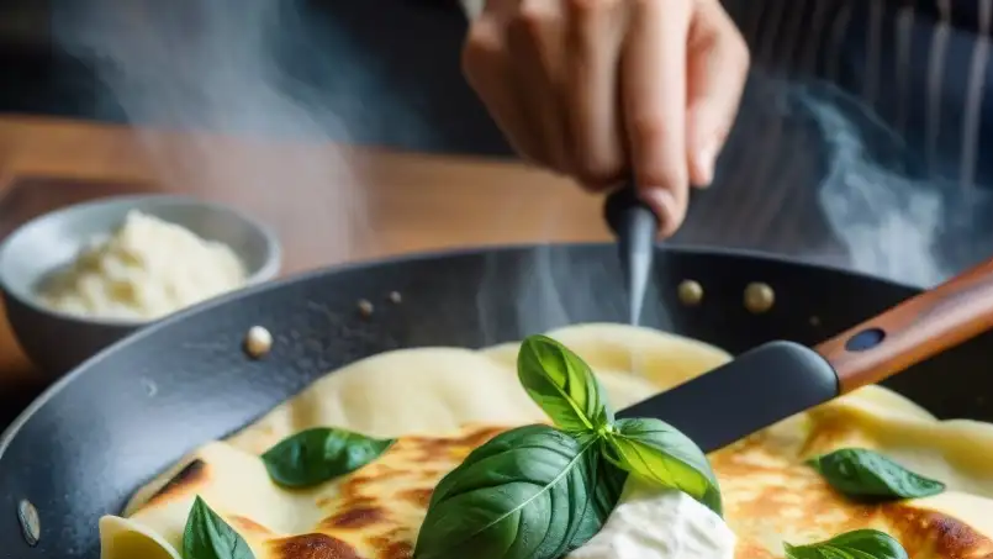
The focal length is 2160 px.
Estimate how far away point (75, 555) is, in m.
0.606
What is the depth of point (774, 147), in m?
0.888
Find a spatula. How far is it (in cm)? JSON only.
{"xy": [917, 327], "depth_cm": 61.7}
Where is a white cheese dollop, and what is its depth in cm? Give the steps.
Pixel: (144, 272)
Endpoints: (41, 295), (238, 259)
Apparent span = √((238 − 41)² + (295 − 259)²) = 200 px
True span ≈ 7.0 cm
Distance = focal length × true span / apparent span = 2160 × 7.0 / 200 = 75.6 cm
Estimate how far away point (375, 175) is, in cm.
92.6
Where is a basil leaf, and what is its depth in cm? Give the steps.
Pixel: (517, 504)
Endpoints: (413, 557), (600, 465)
Apparent span = √((600 − 413)² + (557 − 465)²) = 208 px
True span ≈ 5.3 cm
Distance = focal length × true span / apparent span = 2160 × 5.3 / 208 = 55.0 cm
